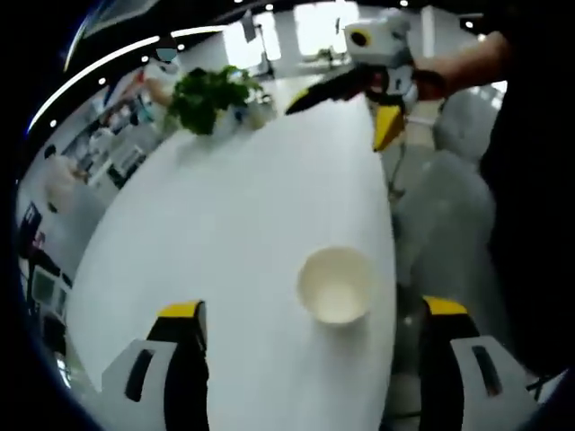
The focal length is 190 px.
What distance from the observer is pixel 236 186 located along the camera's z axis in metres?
0.443

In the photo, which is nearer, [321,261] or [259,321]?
[321,261]

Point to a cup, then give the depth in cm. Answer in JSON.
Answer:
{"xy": [335, 285], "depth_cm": 17.4}

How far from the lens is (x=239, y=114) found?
25.53 inches

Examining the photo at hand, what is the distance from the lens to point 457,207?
20.0 centimetres

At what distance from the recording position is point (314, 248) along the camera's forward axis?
31.0cm

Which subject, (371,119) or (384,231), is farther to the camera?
(371,119)

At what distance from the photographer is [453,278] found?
0.190 meters

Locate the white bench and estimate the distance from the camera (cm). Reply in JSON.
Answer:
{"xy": [225, 215], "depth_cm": 38.4}

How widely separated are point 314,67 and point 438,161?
123.75 inches

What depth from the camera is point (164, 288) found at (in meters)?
0.285

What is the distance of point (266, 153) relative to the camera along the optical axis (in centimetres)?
52.0

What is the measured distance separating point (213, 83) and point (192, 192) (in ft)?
1.271

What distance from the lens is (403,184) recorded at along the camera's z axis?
2.655ft

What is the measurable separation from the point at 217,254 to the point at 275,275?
12.4cm

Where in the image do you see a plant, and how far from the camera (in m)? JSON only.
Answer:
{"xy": [208, 97], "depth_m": 0.469}

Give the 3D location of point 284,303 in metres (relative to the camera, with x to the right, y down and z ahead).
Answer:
(-0.033, 0.119, 0.258)

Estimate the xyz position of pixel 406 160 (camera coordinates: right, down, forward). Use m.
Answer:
(0.546, -0.334, 0.916)

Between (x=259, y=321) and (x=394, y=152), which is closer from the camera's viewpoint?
(x=259, y=321)

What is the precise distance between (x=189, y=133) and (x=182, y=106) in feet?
1.508
